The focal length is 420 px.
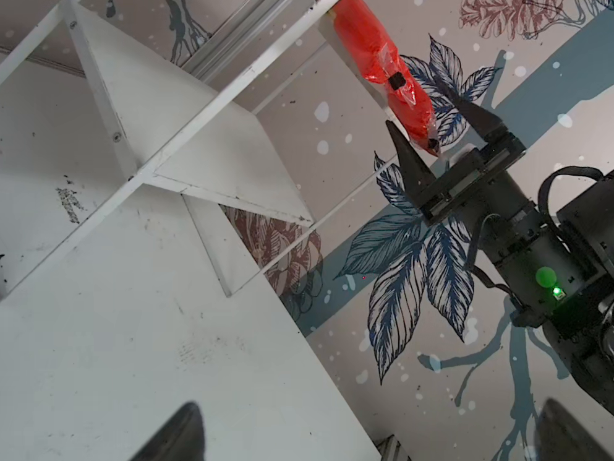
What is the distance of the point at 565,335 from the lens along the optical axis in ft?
1.028

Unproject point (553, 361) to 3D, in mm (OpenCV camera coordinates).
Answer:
(403, 199, 654)

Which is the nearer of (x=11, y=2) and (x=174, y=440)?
(x=174, y=440)

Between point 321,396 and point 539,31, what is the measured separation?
640mm

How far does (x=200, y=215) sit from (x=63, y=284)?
27.1 centimetres

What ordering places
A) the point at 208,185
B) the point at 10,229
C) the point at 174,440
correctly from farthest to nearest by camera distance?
the point at 10,229 > the point at 208,185 > the point at 174,440

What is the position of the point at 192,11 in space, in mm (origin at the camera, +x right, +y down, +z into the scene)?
(-194, -356, 722)

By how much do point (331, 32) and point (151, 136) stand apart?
17.5cm

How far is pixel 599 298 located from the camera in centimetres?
30.6

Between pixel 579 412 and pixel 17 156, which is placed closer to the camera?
pixel 17 156

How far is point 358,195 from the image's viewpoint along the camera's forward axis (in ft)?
2.449

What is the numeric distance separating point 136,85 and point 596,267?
42.3 centimetres

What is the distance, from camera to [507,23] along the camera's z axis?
24.46 inches

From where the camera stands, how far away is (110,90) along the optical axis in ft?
1.179

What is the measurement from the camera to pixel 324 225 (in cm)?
77.7

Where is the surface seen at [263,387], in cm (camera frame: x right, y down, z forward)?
(-5.0, 18.4, 57.3)

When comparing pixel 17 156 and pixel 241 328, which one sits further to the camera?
pixel 241 328

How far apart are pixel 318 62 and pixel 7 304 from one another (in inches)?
22.26

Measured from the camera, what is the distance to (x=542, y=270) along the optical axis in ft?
1.021

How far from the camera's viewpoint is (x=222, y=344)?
1.836 ft

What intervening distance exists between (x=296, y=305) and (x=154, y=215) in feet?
1.040

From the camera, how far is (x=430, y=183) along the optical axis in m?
0.347

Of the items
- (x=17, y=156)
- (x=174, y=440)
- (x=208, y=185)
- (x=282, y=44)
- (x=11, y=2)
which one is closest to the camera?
(x=174, y=440)
